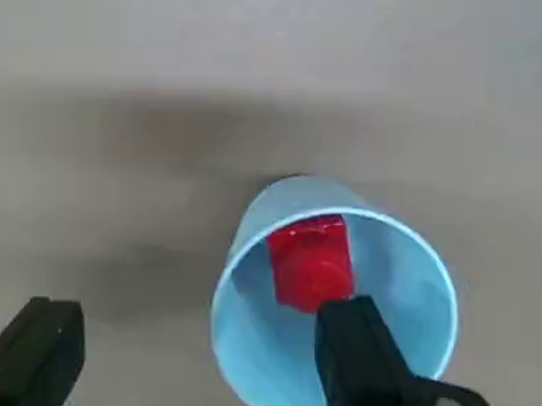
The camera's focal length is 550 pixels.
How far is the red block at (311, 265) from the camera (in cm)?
20.2
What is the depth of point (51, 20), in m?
0.231
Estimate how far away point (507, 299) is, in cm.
25.8
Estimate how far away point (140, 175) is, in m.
0.243
